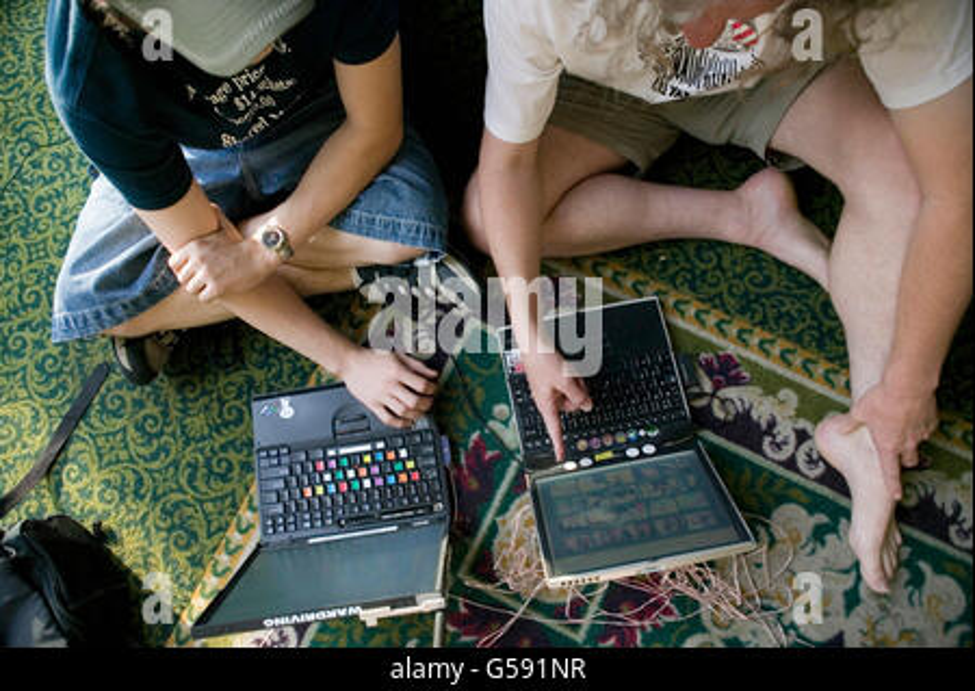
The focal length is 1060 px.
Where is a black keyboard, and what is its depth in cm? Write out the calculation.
Position in the image: (349, 486)
Opposite edges: (258, 499), (443, 471)
Span in the image = √((443 − 258)² + (499 − 471)²) = 187 px
Actual span ≈ 29.7 cm
Distance = focal length × actual span / span in the image = 1060 × 29.7 / 187 = 168.4 cm
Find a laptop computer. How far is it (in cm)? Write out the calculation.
Position in the image: (620, 455)
Opposite edges: (586, 310), (648, 570)
Span in the image = √((648 − 586)² + (570 − 310)²) = 267 px
Actual span ≈ 41.0 cm
Distance = focal length × actual span / span in the image = 1060 × 41.0 / 267 = 162.8 cm
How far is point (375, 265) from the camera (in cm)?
178.7
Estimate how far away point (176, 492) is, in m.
1.858
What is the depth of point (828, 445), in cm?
169.2
